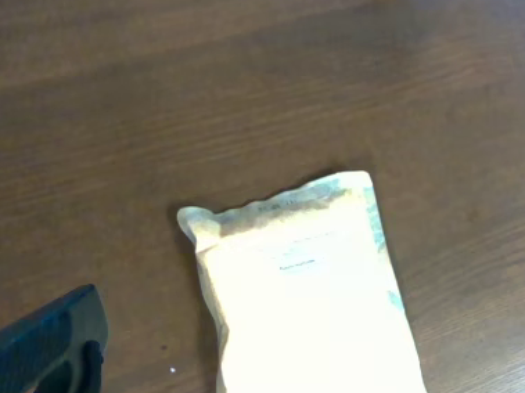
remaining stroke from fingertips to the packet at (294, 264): 18.6 cm
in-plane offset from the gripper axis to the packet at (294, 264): left by 2.6 cm, down by 14.8 cm
